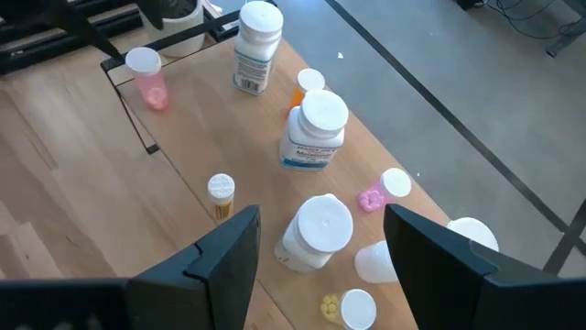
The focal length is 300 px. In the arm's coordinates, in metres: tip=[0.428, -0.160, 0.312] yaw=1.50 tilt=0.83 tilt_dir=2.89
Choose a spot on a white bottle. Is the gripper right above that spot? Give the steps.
White bottle: pixel (315, 228)
Spot straight below the gripper: (274, 271)
Gap right in the image ~ 0.018 m
Gap up in the image ~ 0.017 m
Image right, in the arm's axes = (cos(yaw), sin(yaw)) = (cos(1.50), sin(1.50)) = (0.071, 0.997)
Image up, in the arm's axes = (-sin(yaw), cos(yaw)) = (-0.997, 0.071)
Move = gap right * image right + gap up * image up = 0.018 * (0.071, 0.997) + 0.017 * (-0.997, 0.071) = (-0.016, 0.019) m
New position = tip + move = (0.428, -0.160) + (-0.016, 0.019) = (0.412, -0.141) m
Distance to move = sqrt((-0.016)**2 + 0.019**2) = 0.025 m
Lined up (within 0.02 m)? 0.025 >= 0.02, so no
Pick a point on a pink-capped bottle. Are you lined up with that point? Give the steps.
Pink-capped bottle: pixel (385, 191)
Spot straight below the gripper: (274, 271)
Gap right in the image ~ 0.088 m
Gap up in the image ~ 0.061 m
Image right, in the arm's axes = (cos(yaw), sin(yaw)) = (cos(1.50), sin(1.50)) = (0.071, 0.997)
Image up, in the arm's axes = (-sin(yaw), cos(yaw)) = (-0.997, 0.071)
Move = gap right * image right + gap up * image up = 0.088 * (0.071, 0.997) + 0.061 * (-0.997, 0.071) = (-0.055, 0.092) m
New position = tip + move = (0.428, -0.160) + (-0.055, 0.092) = (0.373, -0.068) m
Distance to move = sqrt((-0.055)**2 + 0.092**2) = 0.107 m
Lined up (within 0.02 m)? 0.107 >= 0.02, so no
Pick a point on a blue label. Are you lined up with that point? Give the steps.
Blue label: pixel (307, 158)
Spot straight below the gripper: (274, 271)
Gap right in the image ~ 0.023 m
Gap up in the image ~ 0.095 m
Image right, in the arm's axes = (cos(yaw), sin(yaw)) = (cos(1.50), sin(1.50)) = (0.071, 0.997)
Image up, in the arm's axes = (-sin(yaw), cos(yaw)) = (-0.997, 0.071)
Move = gap right * image right + gap up * image up = 0.023 * (0.071, 0.997) + 0.095 * (-0.997, 0.071) = (-0.093, 0.030) m
New position = tip + move = (0.428, -0.160) + (-0.093, 0.030) = (0.335, -0.130) m
Distance to move = sqrt((-0.093)**2 + 0.030**2) = 0.098 m
Lined up (within 0.02 m)? 0.098 >= 0.02, so no
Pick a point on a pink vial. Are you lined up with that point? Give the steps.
Pink vial: pixel (146, 78)
Spot straight below the gripper: (274, 271)
Gap right in the image ~ -0.125 m
Gap up in the image ~ 0.154 m
Image right, in the arm's axes = (cos(yaw), sin(yaw)) = (cos(1.50), sin(1.50)) = (0.071, 0.997)
Image up, in the arm's axes = (-sin(yaw), cos(yaw)) = (-0.997, 0.071)
Move = gap right * image right + gap up * image up = -0.125 * (0.071, 0.997) + 0.154 * (-0.997, 0.071) = (-0.162, -0.114) m
New position = tip + move = (0.428, -0.160) + (-0.162, -0.114) = (0.266, -0.274) m
Distance to move = sqrt((-0.162)**2 + (-0.114)**2) = 0.198 m
Lined up (within 0.02 m)? 0.198 >= 0.02, so no
